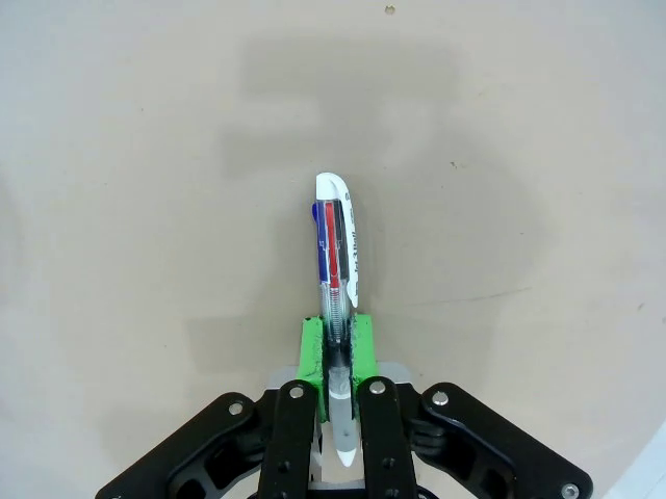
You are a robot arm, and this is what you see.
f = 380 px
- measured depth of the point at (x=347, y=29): 0.114 m
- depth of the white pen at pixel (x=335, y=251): 0.134 m
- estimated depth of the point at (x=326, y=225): 0.132 m
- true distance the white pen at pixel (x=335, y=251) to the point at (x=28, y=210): 0.139 m
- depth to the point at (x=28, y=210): 0.128 m
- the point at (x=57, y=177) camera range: 0.125 m
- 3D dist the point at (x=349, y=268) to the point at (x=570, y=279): 0.107 m
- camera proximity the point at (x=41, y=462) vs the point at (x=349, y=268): the point at (x=349, y=268)
